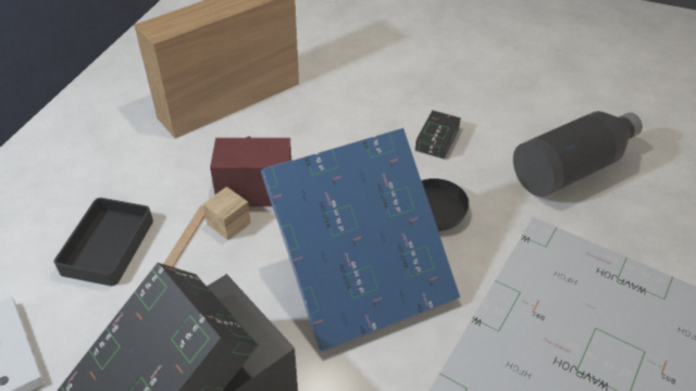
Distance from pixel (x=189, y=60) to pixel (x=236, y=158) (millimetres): 144
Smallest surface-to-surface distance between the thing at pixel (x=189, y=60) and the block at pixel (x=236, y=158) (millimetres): 92
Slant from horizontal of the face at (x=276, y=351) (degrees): 1
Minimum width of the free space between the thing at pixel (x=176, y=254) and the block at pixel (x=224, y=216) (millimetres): 7
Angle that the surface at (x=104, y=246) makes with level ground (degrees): 0
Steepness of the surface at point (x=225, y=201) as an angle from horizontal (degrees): 0
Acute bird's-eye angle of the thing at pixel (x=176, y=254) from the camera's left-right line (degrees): 73
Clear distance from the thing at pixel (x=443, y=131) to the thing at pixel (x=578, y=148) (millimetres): 78
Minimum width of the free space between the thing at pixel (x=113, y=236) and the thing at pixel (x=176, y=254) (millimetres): 35
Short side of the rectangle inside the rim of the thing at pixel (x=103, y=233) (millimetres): 60
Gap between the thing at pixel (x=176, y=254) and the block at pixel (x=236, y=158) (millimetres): 9
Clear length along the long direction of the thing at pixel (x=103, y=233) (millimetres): 91
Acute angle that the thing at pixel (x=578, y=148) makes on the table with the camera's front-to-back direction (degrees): 58
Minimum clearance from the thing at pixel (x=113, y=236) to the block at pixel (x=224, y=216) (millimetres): 60
